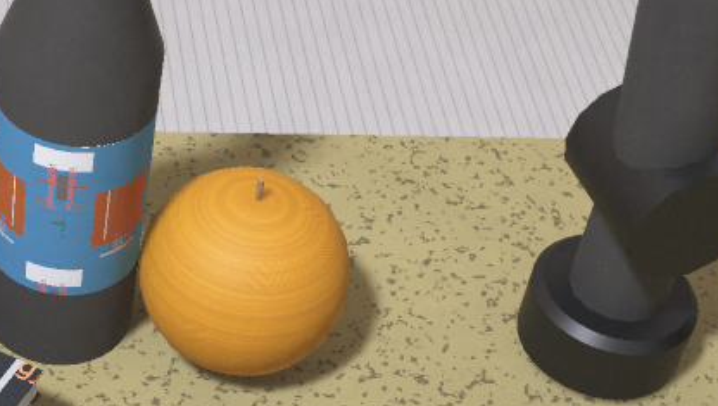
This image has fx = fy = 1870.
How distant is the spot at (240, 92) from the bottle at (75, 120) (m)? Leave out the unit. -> 1.205
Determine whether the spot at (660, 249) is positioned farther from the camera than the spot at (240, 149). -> No
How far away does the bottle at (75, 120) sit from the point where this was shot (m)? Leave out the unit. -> 0.650
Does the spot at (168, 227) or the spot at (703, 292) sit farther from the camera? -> spot at (703, 292)
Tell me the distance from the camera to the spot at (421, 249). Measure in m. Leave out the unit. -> 0.821
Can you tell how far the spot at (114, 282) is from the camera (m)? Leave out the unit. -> 0.716
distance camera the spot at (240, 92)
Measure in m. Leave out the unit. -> 1.852
